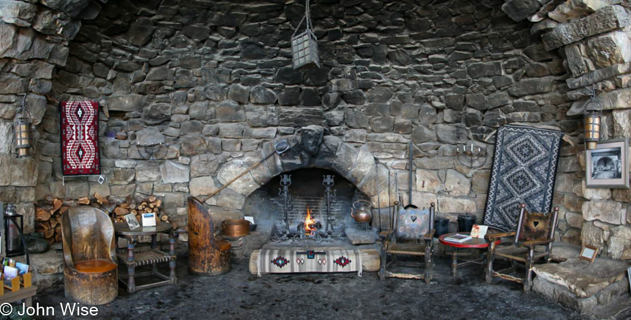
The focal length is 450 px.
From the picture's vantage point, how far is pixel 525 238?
451 centimetres

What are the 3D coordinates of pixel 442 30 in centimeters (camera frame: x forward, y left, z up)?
(525, -148, 151)

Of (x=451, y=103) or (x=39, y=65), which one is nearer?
(x=39, y=65)

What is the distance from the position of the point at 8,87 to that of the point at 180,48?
182 centimetres

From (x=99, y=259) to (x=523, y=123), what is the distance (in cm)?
456

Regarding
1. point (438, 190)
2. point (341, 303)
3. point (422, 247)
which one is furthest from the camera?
point (438, 190)

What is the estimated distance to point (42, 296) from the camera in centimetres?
392

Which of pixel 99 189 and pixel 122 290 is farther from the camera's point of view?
pixel 99 189

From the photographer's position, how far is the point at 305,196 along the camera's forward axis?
6020mm

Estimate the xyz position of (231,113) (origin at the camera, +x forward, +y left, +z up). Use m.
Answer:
(5.42, 1.01, 0.56)

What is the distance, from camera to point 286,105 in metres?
5.40

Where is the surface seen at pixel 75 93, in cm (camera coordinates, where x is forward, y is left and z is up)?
(502, 268, 74)

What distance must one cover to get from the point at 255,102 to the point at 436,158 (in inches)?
89.9

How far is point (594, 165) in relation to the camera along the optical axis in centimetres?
425

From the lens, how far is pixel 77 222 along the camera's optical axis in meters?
4.12

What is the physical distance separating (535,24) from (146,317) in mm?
4472

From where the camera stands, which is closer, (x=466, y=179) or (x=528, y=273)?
(x=528, y=273)

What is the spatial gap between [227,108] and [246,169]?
0.77 metres

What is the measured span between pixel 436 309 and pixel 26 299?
317 centimetres

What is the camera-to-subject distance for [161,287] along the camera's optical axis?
420 centimetres

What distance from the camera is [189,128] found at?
17.8ft

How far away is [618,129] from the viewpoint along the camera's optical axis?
4012 millimetres

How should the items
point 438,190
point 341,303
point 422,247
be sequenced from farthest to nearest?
point 438,190 → point 422,247 → point 341,303
